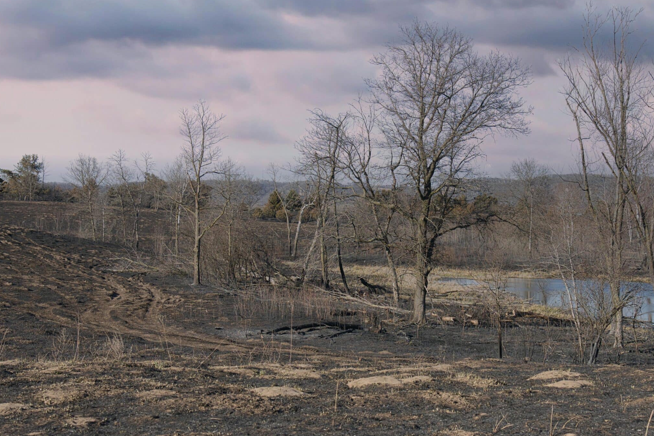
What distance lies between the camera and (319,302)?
89.0 ft

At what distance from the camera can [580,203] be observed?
31.2 meters

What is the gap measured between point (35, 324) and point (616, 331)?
1719 centimetres

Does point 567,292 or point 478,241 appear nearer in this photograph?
point 567,292

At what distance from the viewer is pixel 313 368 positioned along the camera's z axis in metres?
13.7

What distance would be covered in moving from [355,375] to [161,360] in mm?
4318

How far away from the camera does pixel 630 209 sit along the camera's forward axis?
19.6 metres

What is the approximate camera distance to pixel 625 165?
18.5 metres

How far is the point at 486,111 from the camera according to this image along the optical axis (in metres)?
23.8

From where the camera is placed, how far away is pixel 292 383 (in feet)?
38.5

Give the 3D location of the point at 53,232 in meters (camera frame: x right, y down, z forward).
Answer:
(-19.71, 1.14, 51.98)

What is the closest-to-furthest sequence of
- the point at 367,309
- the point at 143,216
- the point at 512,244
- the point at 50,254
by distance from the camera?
1. the point at 367,309
2. the point at 50,254
3. the point at 512,244
4. the point at 143,216

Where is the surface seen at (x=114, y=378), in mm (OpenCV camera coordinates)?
(-3533, 2730, 11767)

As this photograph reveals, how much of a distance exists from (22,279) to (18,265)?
4.38m

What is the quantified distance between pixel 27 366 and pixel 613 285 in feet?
42.5

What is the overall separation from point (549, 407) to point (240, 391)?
4.75 meters

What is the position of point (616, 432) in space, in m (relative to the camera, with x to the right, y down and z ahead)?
(3.54, 2.63, 7.78)

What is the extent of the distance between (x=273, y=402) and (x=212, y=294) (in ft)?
70.6

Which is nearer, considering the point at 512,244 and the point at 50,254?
the point at 50,254

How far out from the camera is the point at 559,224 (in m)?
21.8

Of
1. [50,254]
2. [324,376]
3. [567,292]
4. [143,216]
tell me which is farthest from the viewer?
[143,216]

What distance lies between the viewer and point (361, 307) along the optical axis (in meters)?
27.3
